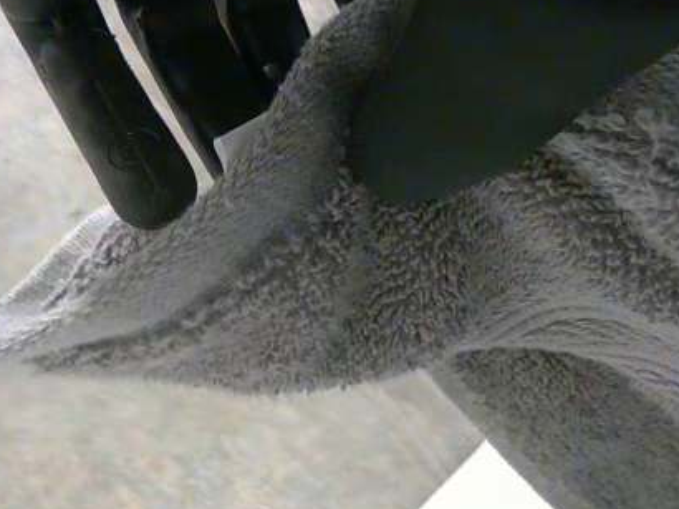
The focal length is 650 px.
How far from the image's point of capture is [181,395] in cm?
68.8

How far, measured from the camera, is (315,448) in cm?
72.1

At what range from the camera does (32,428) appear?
647mm

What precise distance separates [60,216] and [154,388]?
206mm

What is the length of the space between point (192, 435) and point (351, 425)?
0.173 m

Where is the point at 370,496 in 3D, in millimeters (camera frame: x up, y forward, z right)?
(-266, 731, 33)

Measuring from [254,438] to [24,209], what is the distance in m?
0.341

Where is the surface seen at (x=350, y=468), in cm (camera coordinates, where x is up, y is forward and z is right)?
(-23.4, 72.8, 1.1)

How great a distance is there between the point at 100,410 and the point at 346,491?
277mm

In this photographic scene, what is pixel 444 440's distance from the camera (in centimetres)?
76.1

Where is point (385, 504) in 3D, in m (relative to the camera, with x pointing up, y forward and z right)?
(-0.276, 0.734, 0.050)

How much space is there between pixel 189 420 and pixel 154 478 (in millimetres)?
66

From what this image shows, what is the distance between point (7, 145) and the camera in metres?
0.666

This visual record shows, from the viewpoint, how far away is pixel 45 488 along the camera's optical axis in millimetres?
646

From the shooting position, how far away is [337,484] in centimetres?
72.2

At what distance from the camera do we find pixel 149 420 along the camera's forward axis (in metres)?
0.678

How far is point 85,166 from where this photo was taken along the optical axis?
0.685 m
